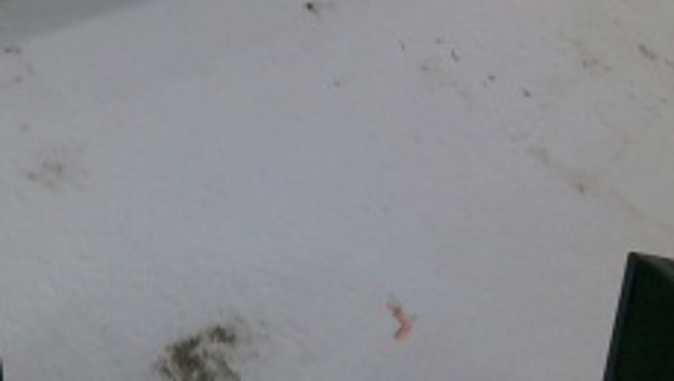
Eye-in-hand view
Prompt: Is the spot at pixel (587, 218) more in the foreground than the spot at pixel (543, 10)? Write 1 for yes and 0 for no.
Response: 1

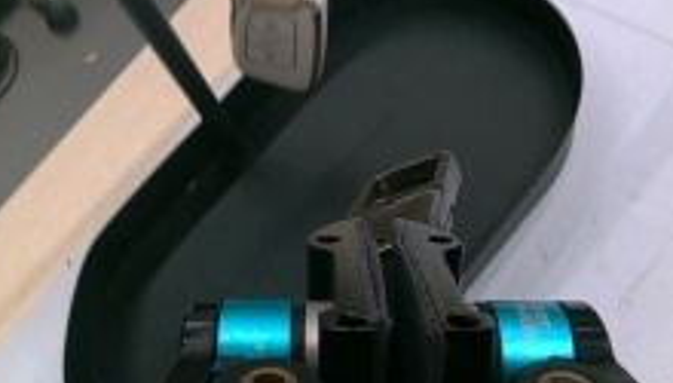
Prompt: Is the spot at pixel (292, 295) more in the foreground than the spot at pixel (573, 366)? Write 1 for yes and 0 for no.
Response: 0

